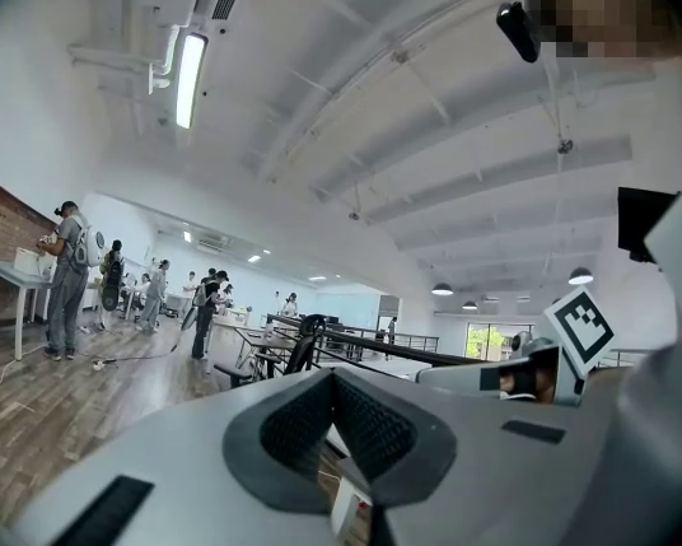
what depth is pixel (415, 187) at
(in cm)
roughly 349.0 cm
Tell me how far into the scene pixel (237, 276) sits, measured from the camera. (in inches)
roughly 199.5 in
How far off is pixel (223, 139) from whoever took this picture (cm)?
roughly 231.5 cm
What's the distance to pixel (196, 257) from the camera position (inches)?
roughly 194.1 in
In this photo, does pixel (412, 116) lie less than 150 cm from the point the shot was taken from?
no
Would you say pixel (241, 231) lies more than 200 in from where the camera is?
no
